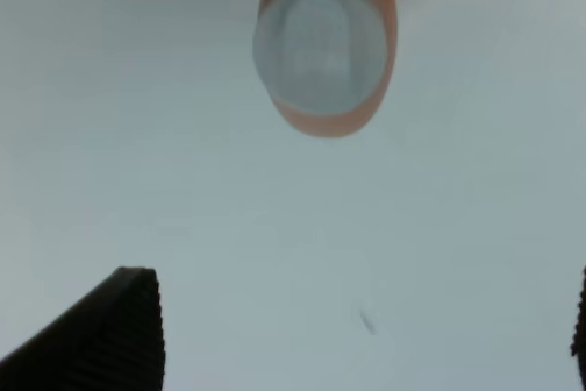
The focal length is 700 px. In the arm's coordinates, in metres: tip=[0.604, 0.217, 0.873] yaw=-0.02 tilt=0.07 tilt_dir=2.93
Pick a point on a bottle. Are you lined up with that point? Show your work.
Bottle: pixel (324, 91)
Going straight down, the gripper lands at: (381, 50)
Gap right in the picture ≈ -0.013 m
Gap up in the picture ≈ 0.012 m (measured in the arm's xy plane; from this camera angle, the point appears below the landing spot)
Picture right, in the arm's axes = (cos(yaw), sin(yaw)) = (cos(-0.02), sin(-0.02)) = (1.000, -0.020)
Picture up, in the arm's axes = (-sin(yaw), cos(yaw)) = (0.020, 1.000)
Move = gap right * picture right + gap up * picture up = -0.013 * (1.000, -0.020) + 0.012 * (0.020, 1.000) = (-0.013, 0.012) m
Target = tip + move = (0.604, 0.217) + (-0.013, 0.012) = (0.591, 0.229) m
Distance to move = sqrt((-0.013)^2 + 0.012^2) = 0.018 m
Lined up (within 0.02 m)? 0.018 < 0.02, so yes
